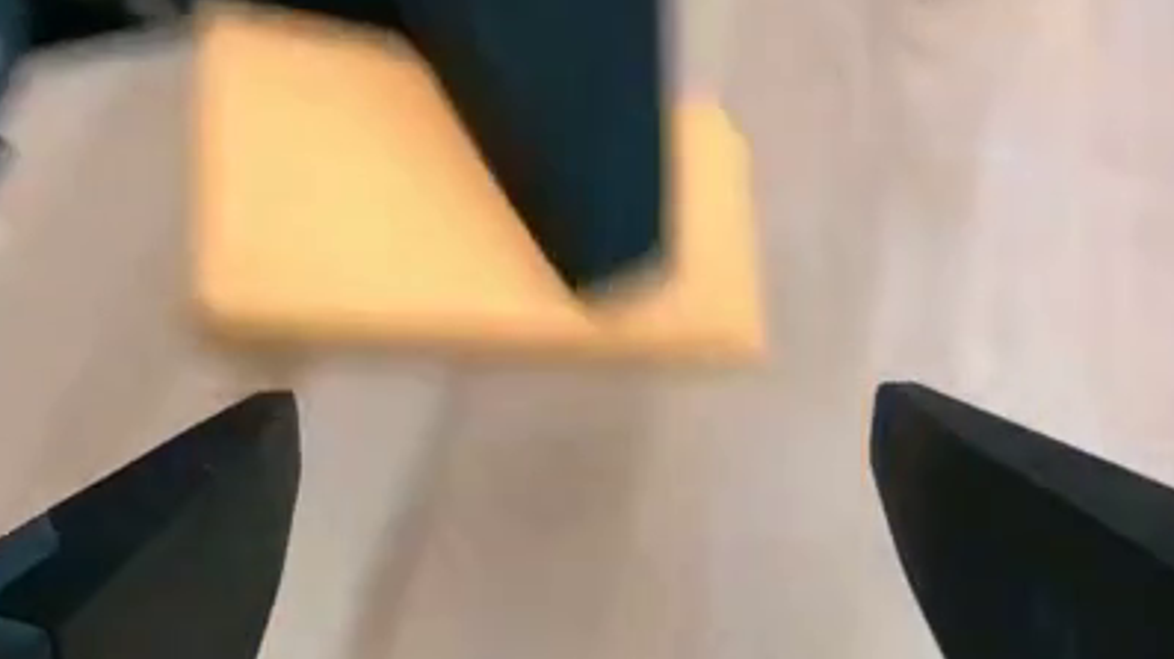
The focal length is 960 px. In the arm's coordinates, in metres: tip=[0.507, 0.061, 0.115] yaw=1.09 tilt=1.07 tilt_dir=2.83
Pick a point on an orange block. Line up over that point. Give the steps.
Orange block: at (359, 234)
Where the gripper would land: (578, 429)
Error right in the image ≈ -0.013 m
Error up in the image ≈ 0.003 m
Image right, in the arm's axes = (cos(yaw), sin(yaw)) = (cos(1.09), sin(1.09)) = (0.462, 0.887)
Image up, in the arm's axes = (-sin(yaw), cos(yaw)) = (-0.887, 0.462)
Move = error right × image right + error up × image up = -0.013 × (0.462, 0.887) + 0.003 × (-0.887, 0.462) = (-0.009, -0.010) m
New position = tip + move = (0.507, 0.061) + (-0.009, -0.010) = (0.498, 0.051) m
Length of the move = √((-0.009)² + (-0.010)²) = 0.013 m
Lined up before the move (within 0.02 m)? 0.013 < 0.02, so yes
